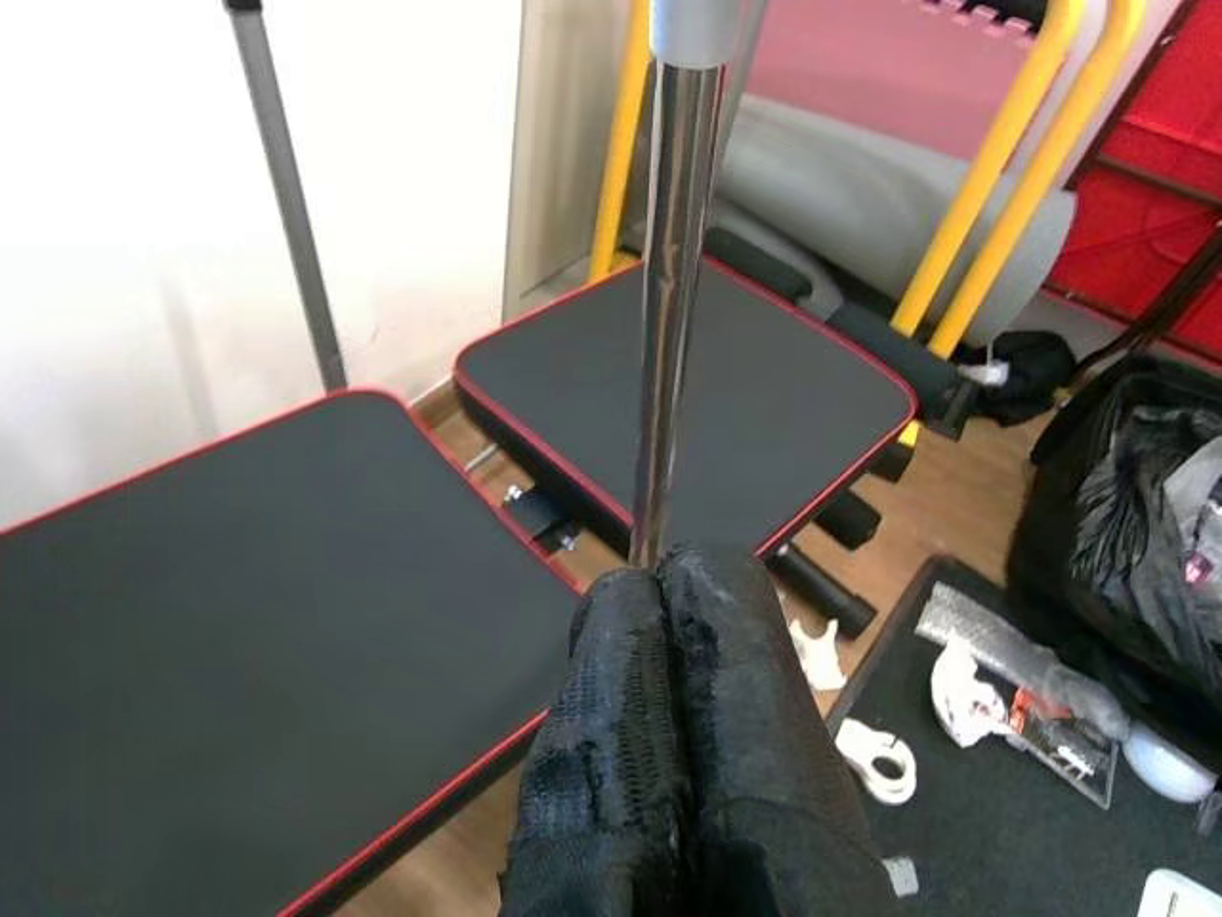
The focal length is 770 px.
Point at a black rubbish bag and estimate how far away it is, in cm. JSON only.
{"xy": [1100, 591], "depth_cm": 85.8}
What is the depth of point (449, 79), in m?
0.86
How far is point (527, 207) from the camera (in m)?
1.15
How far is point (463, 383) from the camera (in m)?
0.49
